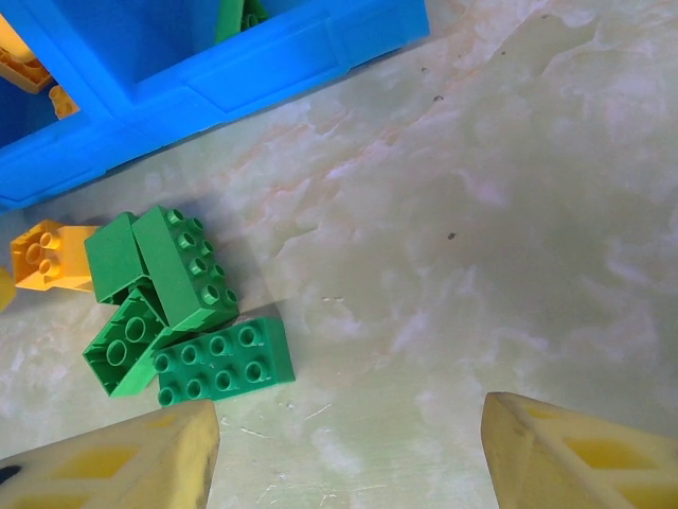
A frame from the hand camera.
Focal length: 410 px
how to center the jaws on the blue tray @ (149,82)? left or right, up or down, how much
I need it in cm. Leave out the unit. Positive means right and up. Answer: [-9, +7]
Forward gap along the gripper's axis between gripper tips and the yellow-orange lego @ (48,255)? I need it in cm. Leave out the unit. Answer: 14
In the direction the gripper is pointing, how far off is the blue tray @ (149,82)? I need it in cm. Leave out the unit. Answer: 14
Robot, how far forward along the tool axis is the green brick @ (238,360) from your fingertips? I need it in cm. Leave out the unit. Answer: 8
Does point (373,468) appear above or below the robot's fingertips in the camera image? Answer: below
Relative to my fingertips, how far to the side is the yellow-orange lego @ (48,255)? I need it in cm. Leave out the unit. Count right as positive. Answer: -17
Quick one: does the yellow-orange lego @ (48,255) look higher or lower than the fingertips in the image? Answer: higher
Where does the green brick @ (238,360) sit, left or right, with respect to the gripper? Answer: left
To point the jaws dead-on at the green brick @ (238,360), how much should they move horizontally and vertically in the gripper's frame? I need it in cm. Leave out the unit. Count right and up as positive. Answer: [-5, -5]
